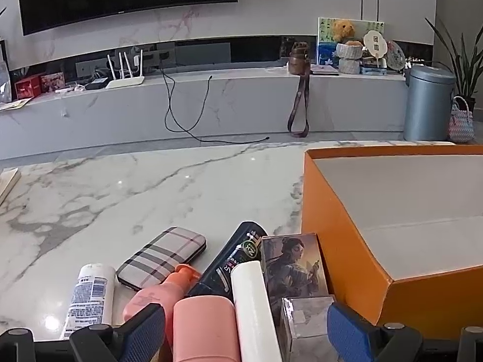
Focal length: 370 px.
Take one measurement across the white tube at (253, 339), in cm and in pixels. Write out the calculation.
Actual size ≈ 2.8 cm
Opposite edges: (239, 343), (276, 335)
Size in the image = √((276 − 239)² + (343 − 335)²) = 38 px
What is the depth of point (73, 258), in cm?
43.7
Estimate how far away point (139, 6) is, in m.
1.633
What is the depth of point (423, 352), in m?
0.087
